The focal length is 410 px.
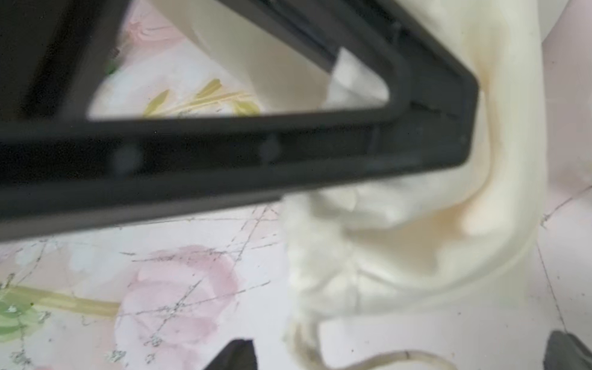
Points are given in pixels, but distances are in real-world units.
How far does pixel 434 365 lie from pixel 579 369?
97mm

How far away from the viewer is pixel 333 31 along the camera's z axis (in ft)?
0.200

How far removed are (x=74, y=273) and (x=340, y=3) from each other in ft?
0.919

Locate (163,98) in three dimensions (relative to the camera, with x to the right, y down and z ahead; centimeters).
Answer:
(-9.4, -6.3, 33.2)

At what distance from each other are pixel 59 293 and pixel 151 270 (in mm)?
62

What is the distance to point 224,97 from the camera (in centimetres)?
30.2

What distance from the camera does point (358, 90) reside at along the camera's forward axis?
0.219ft

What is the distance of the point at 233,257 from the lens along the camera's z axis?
0.242 meters

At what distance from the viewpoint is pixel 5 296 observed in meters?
0.310

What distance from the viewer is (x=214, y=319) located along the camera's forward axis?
23.2cm

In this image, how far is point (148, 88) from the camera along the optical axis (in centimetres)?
34.5

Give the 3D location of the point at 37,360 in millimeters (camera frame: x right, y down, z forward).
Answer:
(-133, 85, 276)

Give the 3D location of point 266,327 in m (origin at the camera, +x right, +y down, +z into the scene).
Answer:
(-0.011, 0.063, 0.216)

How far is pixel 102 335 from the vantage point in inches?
10.29

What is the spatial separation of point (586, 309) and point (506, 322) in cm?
3.3

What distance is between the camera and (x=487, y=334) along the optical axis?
164 millimetres
